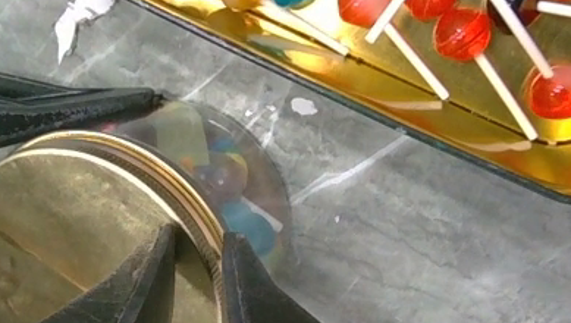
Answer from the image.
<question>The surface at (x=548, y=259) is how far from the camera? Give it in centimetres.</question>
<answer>Its depth is about 19.6 cm.</answer>
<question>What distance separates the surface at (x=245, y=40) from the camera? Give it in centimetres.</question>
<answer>Its depth is about 16.0 cm.</answer>
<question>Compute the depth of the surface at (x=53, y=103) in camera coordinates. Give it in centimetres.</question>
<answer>It's 18.2 cm away.</answer>
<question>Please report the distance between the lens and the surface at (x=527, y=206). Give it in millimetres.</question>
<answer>The surface at (x=527, y=206) sits about 193 mm away.</answer>
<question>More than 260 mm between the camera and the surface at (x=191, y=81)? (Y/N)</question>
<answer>N.</answer>
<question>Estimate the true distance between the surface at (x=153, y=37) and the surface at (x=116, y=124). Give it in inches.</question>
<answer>Somewhere around 1.6 in.</answer>
